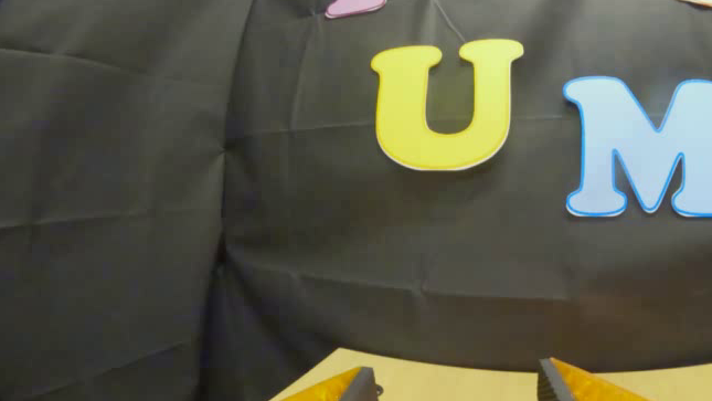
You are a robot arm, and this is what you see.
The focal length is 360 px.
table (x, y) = (456,382)
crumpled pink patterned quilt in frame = false
